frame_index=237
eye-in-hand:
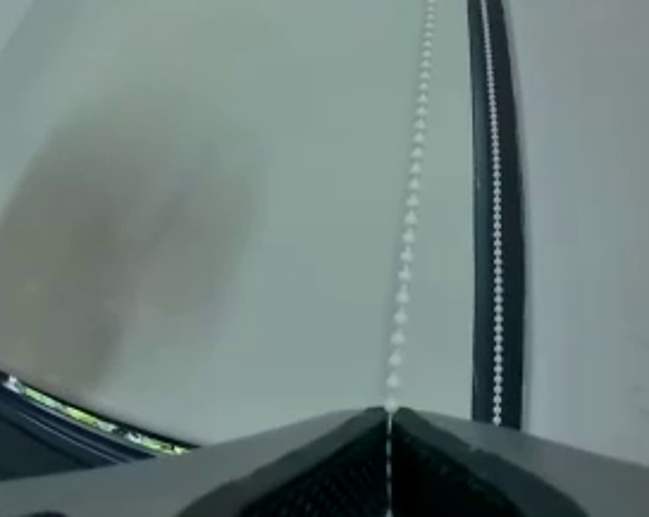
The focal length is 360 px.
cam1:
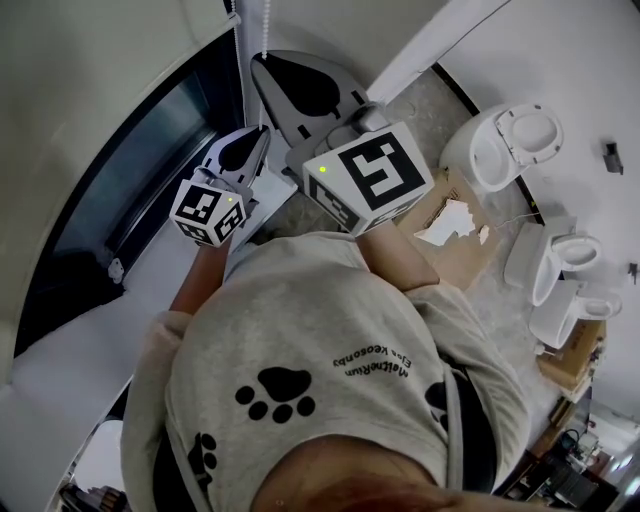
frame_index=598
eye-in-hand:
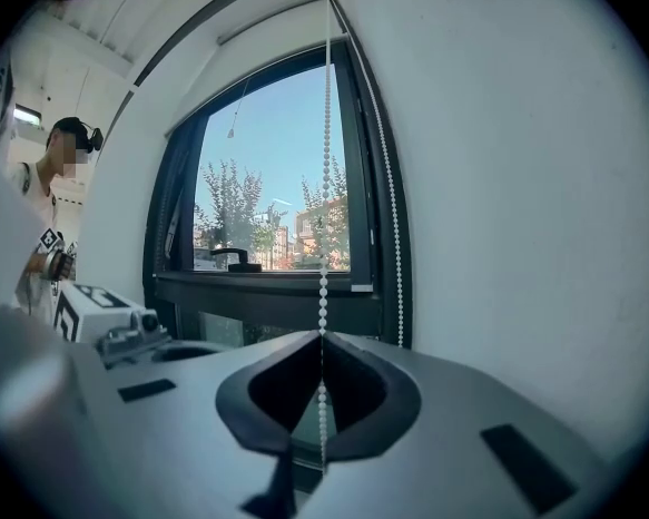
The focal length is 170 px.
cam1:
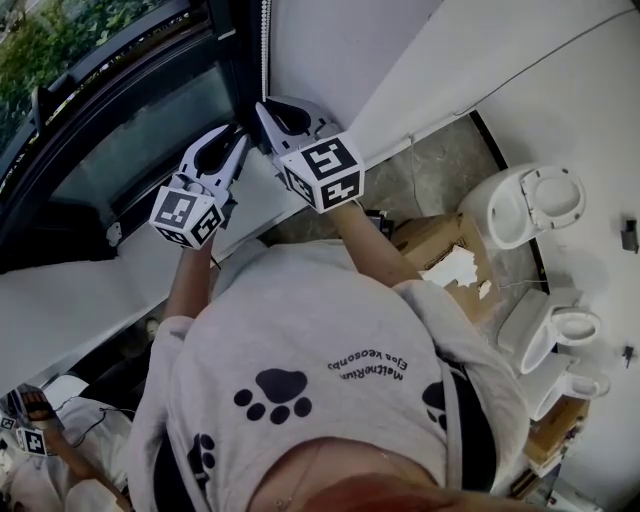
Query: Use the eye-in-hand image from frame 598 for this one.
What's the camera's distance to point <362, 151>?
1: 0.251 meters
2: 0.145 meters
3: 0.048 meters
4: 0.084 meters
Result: 1
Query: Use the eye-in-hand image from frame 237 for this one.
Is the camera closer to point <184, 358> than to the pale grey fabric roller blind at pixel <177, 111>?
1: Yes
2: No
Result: 1
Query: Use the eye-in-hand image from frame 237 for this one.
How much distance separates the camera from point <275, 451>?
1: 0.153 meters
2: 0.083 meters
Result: 2
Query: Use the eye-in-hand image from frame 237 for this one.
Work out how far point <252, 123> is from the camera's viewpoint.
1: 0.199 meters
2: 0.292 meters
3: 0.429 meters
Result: 2
